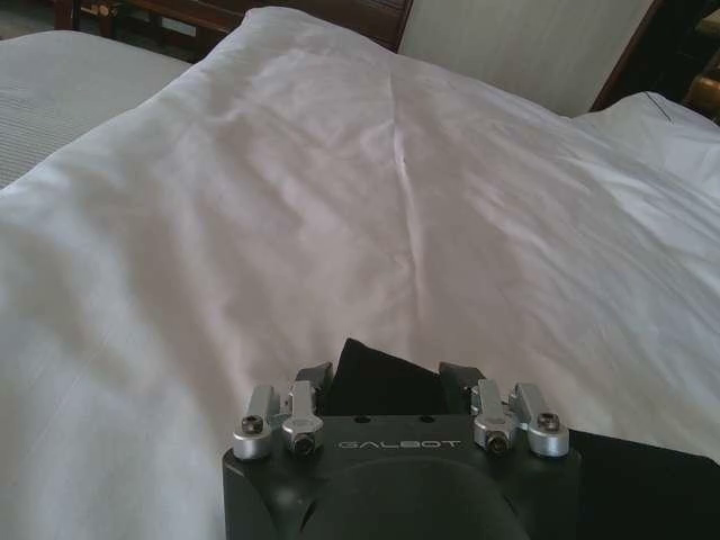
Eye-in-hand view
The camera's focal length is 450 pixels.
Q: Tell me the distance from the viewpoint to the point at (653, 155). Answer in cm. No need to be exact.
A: 111 centimeters.
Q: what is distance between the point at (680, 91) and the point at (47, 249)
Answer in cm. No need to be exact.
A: 372 centimeters.
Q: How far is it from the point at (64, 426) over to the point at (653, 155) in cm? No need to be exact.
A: 132 centimeters.
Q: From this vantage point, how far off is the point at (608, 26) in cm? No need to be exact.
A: 298 centimeters.
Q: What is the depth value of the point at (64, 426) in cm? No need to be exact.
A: 16 centimeters.
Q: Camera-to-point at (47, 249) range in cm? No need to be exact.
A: 24 centimeters.
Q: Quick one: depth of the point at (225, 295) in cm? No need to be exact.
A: 26 centimeters.
